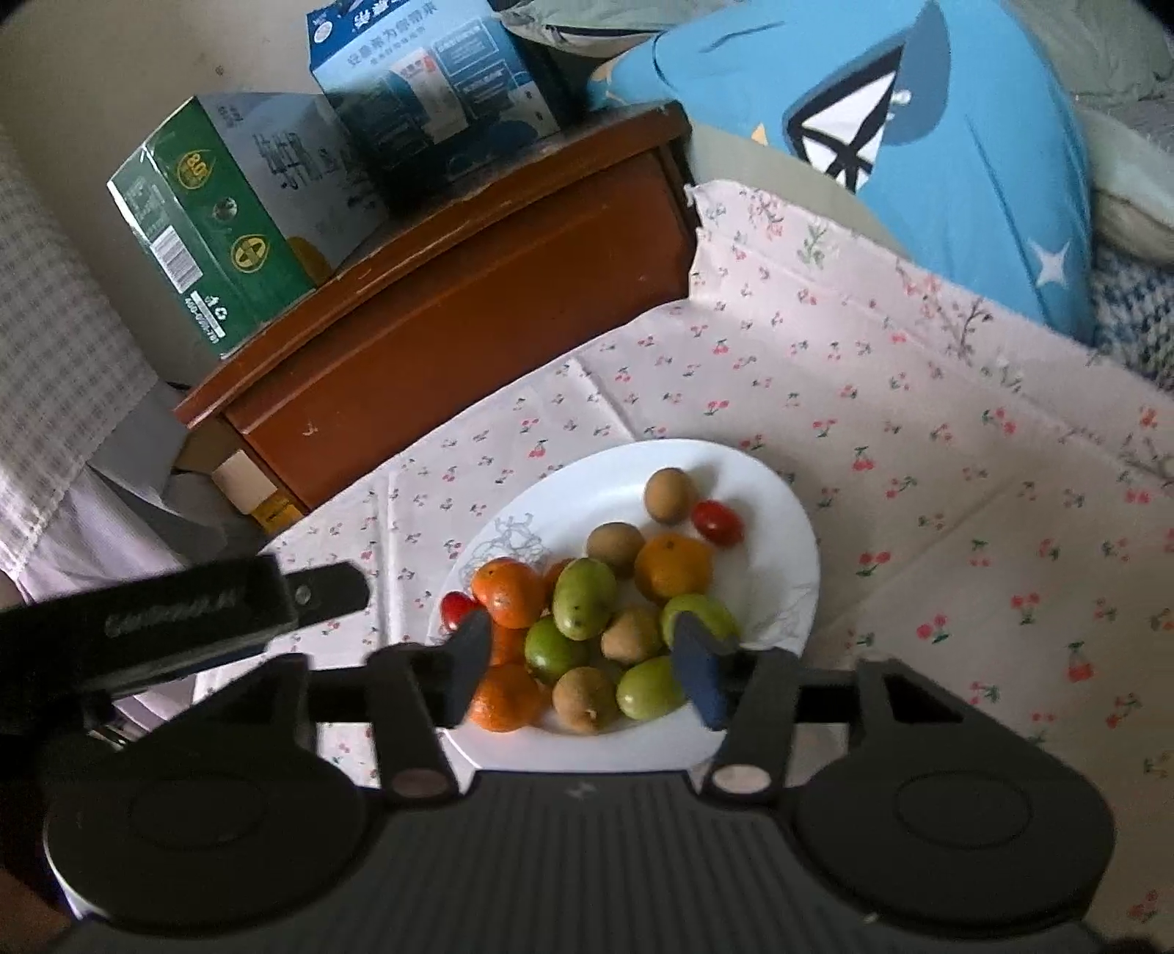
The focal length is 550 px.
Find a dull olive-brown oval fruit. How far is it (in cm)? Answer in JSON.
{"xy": [670, 494], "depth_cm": 26.7}
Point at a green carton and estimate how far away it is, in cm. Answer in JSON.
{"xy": [246, 197], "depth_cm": 29.9}
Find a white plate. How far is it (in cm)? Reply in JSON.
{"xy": [768, 581], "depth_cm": 22.3}
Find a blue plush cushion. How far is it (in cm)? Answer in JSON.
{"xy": [935, 111], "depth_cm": 13.7}
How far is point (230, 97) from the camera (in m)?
0.280
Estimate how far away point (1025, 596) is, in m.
0.163
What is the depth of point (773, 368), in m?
0.336
